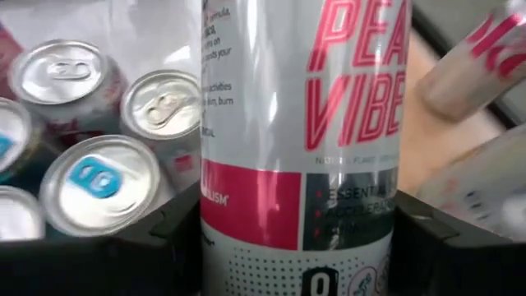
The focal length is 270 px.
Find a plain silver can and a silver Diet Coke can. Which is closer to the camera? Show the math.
Plain silver can: at (104, 187), depth ≈ 12.9 cm
Silver Diet Coke can: at (66, 79), depth ≈ 16.0 cm
Depths: 12.9 < 16.0
Answer: plain silver can
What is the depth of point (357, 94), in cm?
6.2
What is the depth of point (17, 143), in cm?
13.6
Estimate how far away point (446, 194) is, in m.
0.170
